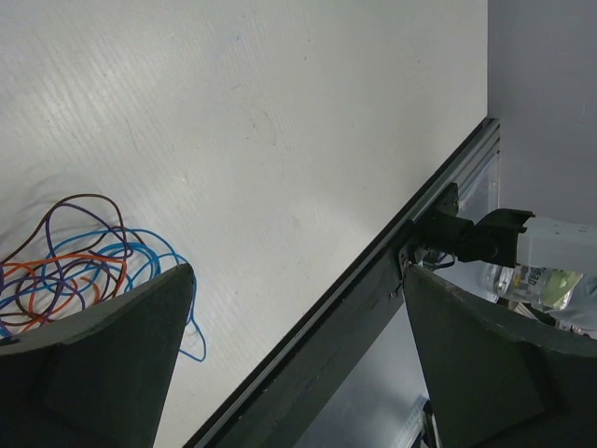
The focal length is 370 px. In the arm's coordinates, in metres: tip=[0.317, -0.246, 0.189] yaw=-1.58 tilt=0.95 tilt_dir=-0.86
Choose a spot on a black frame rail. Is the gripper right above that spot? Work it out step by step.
Black frame rail: at (274, 405)
Going straight down, the gripper lands at: (126, 203)
Offset right in the image ≈ 0.135 m
Offset up in the image ≈ -0.275 m
Image right, in the arm's axes = (cos(yaw), sin(yaw)) = (cos(-1.58), sin(-1.58)) = (-0.009, -1.000)
Image up, in the arm's axes = (-sin(yaw), cos(yaw)) = (1.000, -0.009)
Move = offset right × image right + offset up × image up = 0.135 × (-0.009, -1.000) + (-0.275) × (1.000, -0.009) = (-0.276, -0.133) m
Target = tip + move = (0.317, -0.246) + (-0.276, -0.133) = (0.041, -0.379) m
Length of the move = √((-0.276)² + (-0.133)²) = 0.306 m
Lined up (within 0.02 m)? 0.306 ≥ 0.02, so no
